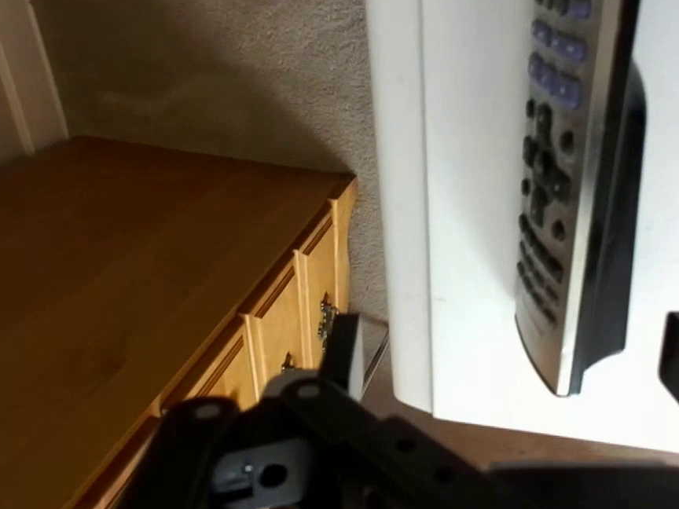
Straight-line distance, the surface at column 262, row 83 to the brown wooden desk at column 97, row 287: 17 in.
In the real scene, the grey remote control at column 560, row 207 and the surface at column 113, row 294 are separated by 25 in, point to point.
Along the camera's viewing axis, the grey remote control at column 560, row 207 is 7 in out.
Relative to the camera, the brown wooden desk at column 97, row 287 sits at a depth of 28 in.
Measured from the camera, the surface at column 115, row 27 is 40 in away.
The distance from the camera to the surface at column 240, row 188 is 37 in.
